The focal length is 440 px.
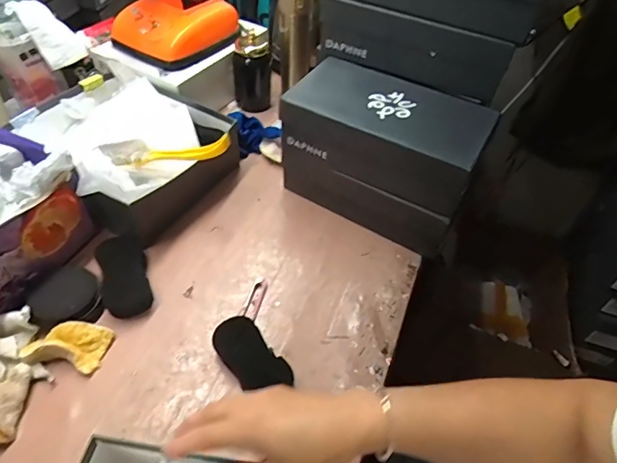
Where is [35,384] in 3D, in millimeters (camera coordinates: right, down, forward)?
(-335, 188, 547)

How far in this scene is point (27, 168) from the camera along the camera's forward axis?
57.9cm

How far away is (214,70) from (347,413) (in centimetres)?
77.1

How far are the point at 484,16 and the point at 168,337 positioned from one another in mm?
612

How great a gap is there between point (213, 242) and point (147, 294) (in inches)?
5.72

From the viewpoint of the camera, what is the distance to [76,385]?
0.552m

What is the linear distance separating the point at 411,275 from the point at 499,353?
1.385 ft

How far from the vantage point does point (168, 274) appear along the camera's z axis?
2.204ft

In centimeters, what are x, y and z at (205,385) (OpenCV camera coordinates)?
(-13.1, 19.5, 56.3)

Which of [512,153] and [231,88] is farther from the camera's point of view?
[512,153]

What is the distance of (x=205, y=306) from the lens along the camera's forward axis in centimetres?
64.3

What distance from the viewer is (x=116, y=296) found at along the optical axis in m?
0.624

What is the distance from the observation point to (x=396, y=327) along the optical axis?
637 mm

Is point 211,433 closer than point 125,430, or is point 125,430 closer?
point 211,433

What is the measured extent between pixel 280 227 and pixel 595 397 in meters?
0.503

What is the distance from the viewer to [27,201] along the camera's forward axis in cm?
57.0

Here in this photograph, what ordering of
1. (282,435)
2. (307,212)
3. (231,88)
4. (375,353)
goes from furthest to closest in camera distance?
(231,88) → (307,212) → (375,353) → (282,435)

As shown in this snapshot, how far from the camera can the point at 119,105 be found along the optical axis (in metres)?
0.839

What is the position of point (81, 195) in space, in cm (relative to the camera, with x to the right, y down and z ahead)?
(-31.9, -5.0, 62.5)

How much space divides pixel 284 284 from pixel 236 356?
0.142 meters

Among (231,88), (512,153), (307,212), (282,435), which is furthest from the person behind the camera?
(512,153)

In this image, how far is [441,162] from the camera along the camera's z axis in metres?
0.592
